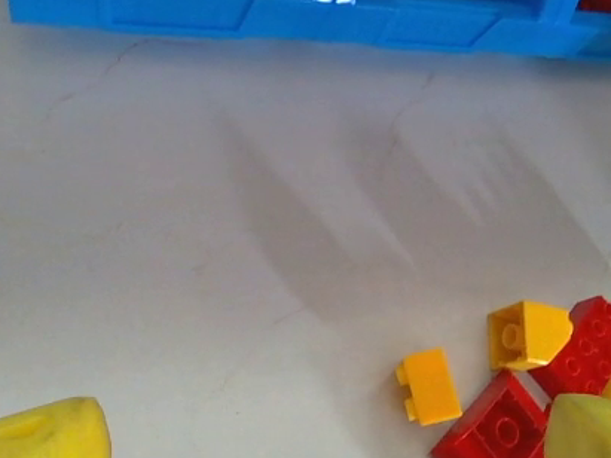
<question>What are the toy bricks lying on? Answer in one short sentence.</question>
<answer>They are lying on a pale, smooth surface.</answer>
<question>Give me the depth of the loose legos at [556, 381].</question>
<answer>Around 305 millimeters.</answer>
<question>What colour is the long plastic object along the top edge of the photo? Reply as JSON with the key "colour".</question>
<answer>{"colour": "blue"}</answer>
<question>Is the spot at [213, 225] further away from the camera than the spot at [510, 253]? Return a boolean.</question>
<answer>False</answer>
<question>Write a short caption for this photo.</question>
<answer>Toy bricks on a pale surface</answer>
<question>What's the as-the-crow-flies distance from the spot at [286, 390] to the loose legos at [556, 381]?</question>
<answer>Around 144 millimeters, point to point.</answer>
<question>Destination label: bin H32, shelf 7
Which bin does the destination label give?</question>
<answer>Bin H32</answer>
